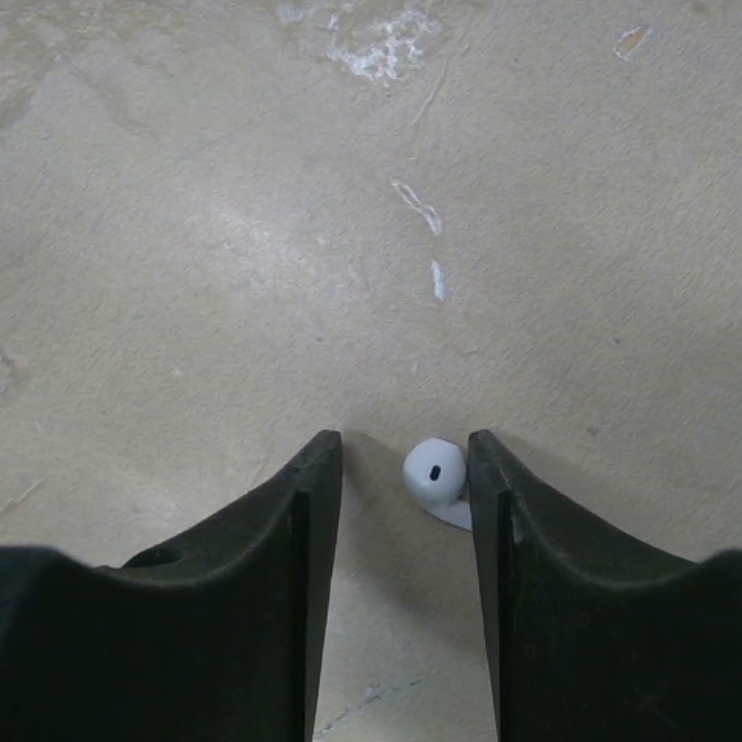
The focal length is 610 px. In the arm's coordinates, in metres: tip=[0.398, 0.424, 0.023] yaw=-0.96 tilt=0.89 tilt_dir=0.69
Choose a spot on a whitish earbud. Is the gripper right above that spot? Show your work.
Whitish earbud: pixel (435, 470)
Where the gripper would land: (406, 441)
Gap right in the picture ≈ 0.007 m
Gap up in the picture ≈ -0.007 m
Picture right, in the arm's axes = (cos(yaw), sin(yaw)) = (cos(-0.96), sin(-0.96)) = (0.574, -0.819)
Picture up, in the arm's axes = (-sin(yaw), cos(yaw)) = (0.819, 0.574)
Move = gap right × picture right + gap up × picture up = 0.007 × (0.574, -0.819) + (-0.007) × (0.819, 0.574) = (-0.002, -0.010) m
New position = tip + move = (0.398, 0.424) + (-0.002, -0.010) = (0.396, 0.414) m
Distance to move = √((-0.002)² + (-0.010)²) = 0.010 m
Lined up (within 0.02 m)? 0.010 < 0.02, so yes
